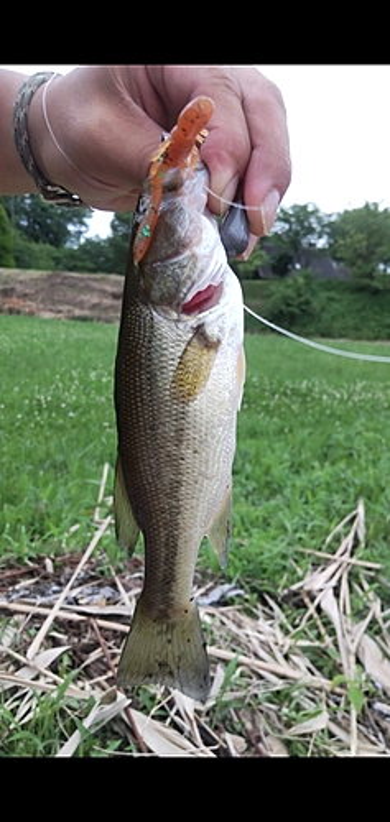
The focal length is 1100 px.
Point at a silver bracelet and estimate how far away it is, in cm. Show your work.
Location: (25, 147)
Endpoints: (23, 83), (55, 204)
Size in pixels = √((55 - 23)² + (204 - 83)²) = 125 px
Actual size ≈ 7.0 cm
Distance = focal length × actual size / size in pixels = 1100 × 7.0 / 125 = 61.6 cm
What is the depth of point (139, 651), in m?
0.51
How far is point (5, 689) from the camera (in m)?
0.67
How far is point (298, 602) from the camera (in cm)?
79.9
